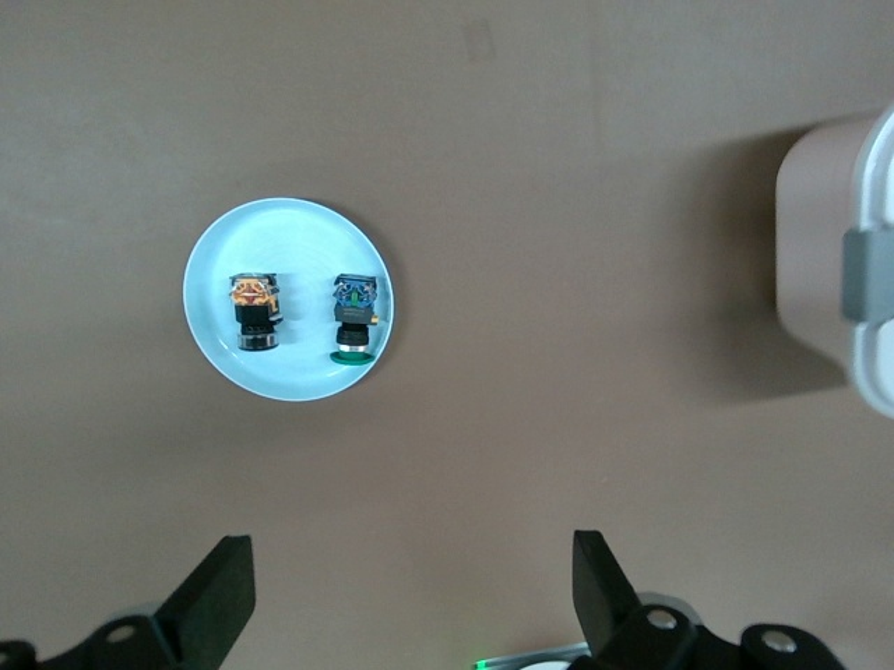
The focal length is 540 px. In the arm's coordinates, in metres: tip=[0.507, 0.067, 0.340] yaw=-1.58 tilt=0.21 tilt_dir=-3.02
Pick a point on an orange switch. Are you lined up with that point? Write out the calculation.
Orange switch: pixel (253, 311)
Where the gripper would land: (428, 295)
Gap right in the picture ≈ -0.152 m
Gap up in the picture ≈ -0.004 m
Picture right, in the arm's axes = (cos(yaw), sin(yaw)) = (cos(-1.58), sin(-1.58)) = (-0.009, -1.000)
Picture up, in the arm's axes = (-sin(yaw), cos(yaw)) = (1.000, -0.009)
Move = gap right * picture right + gap up * picture up = -0.152 * (-0.009, -1.000) + (-0.004) * (1.000, -0.009) = (-0.003, 0.152) m
New position = tip + move = (0.507, 0.067) + (-0.003, 0.152) = (0.504, 0.219) m
Length of the move = sqrt((-0.003)^2 + 0.152^2) = 0.152 m
Lined up (within 0.02 m)? 0.152 >= 0.02, so no
